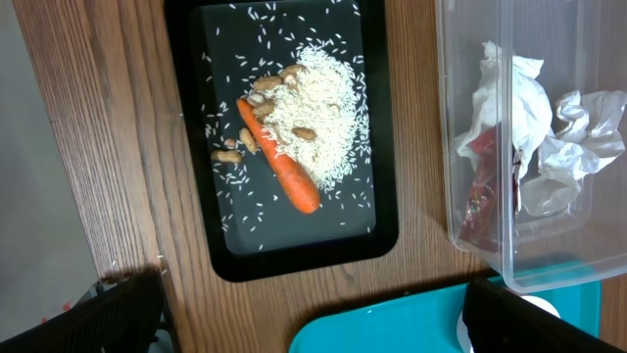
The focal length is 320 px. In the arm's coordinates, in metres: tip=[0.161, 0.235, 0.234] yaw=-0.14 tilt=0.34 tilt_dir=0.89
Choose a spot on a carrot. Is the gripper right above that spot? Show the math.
Carrot: pixel (299, 187)
Spot straight below the gripper: (271, 172)
Error right in the image: about 0.026 m
Error up in the image: about -0.012 m
Image right, in the arm's axes = (cos(yaw), sin(yaw)) = (cos(-0.14), sin(-0.14)) = (0.990, -0.140)
Image up, in the arm's axes = (-sin(yaw), cos(yaw)) = (0.140, 0.990)
Move = error right * image right + error up * image up = 0.026 * (0.990, -0.140) + (-0.012) * (0.140, 0.990) = (0.024, -0.016) m
Target = tip + move = (0.161, 0.235) + (0.024, -0.016) = (0.185, 0.219) m
Distance to move = sqrt(0.024^2 + (-0.016)^2) = 0.029 m
Lined up (within 0.02 m)? 0.029 >= 0.02, so no
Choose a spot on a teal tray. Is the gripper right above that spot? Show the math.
Teal tray: pixel (408, 324)
Spot straight below the gripper: (271, 172)
Error right in the image: about 0.166 m
Error up in the image: about -0.191 m
Image right, in the arm's axes = (cos(yaw), sin(yaw)) = (cos(-0.14), sin(-0.14)) = (0.990, -0.140)
Image up, in the arm's axes = (-sin(yaw), cos(yaw)) = (0.140, 0.990)
Move = error right * image right + error up * image up = 0.166 * (0.990, -0.140) + (-0.191) * (0.140, 0.990) = (0.138, -0.212) m
Target = tip + move = (0.161, 0.235) + (0.138, -0.212) = (0.299, 0.023) m
Distance to move = sqrt(0.138^2 + (-0.212)^2) = 0.253 m
Lined up (within 0.02 m)? 0.253 >= 0.02, so no
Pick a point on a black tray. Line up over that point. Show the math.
Black tray: pixel (297, 241)
Spot straight below the gripper: (271, 172)
Error right in the image: about 0.028 m
Error up in the image: about -0.076 m
Image right, in the arm's axes = (cos(yaw), sin(yaw)) = (cos(-0.14), sin(-0.14)) = (0.990, -0.140)
Image up, in the arm's axes = (-sin(yaw), cos(yaw)) = (0.140, 0.990)
Move = error right * image right + error up * image up = 0.028 * (0.990, -0.140) + (-0.076) * (0.140, 0.990) = (0.017, -0.079) m
Target = tip + move = (0.161, 0.235) + (0.017, -0.079) = (0.178, 0.156) m
Distance to move = sqrt(0.017^2 + (-0.079)^2) = 0.081 m
Lined up to begin with (within 0.02 m)? 0.081 >= 0.02, so no
